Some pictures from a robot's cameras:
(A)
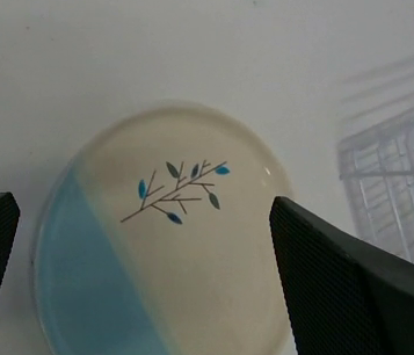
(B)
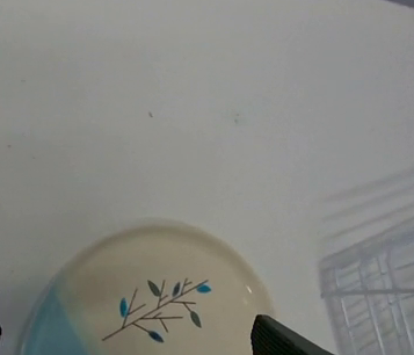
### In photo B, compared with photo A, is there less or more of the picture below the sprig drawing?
less

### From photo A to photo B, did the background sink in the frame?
yes

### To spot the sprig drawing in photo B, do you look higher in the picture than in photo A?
no

